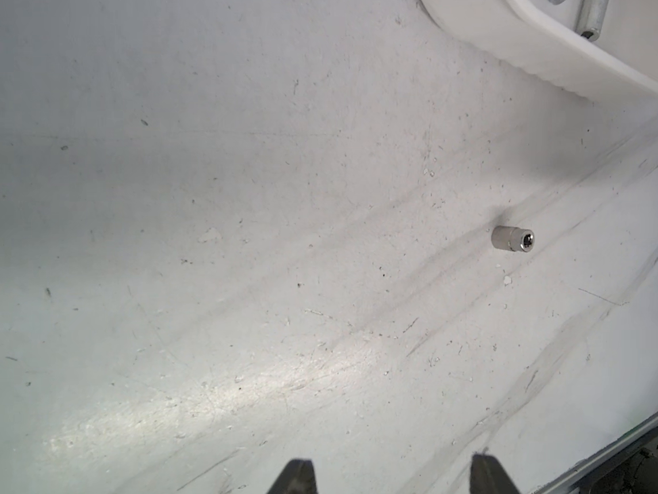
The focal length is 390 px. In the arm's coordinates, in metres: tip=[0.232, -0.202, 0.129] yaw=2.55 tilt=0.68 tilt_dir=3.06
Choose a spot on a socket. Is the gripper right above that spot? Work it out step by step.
Socket: pixel (511, 238)
Spot straight below the gripper: (242, 333)
Offset right in the picture ≈ 0.176 m
Offset up in the picture ≈ 0.032 m
Picture right, in the arm's axes = (cos(yaw), sin(yaw)) = (cos(2.55), sin(2.55)) = (-0.830, 0.558)
Picture up, in the arm's axes = (-sin(yaw), cos(yaw)) = (-0.558, -0.830)
Move = offset right × picture right + offset up × picture up = 0.176 × (-0.830, 0.558) + 0.032 × (-0.558, -0.830) = (-0.164, 0.072) m
Target = tip + move = (0.232, -0.202) + (-0.164, 0.072) = (0.068, -0.130) m
Length of the move = √((-0.164)² + 0.072²) = 0.179 m
Lined up (within 0.02 m)? 0.179 ≥ 0.02, so no
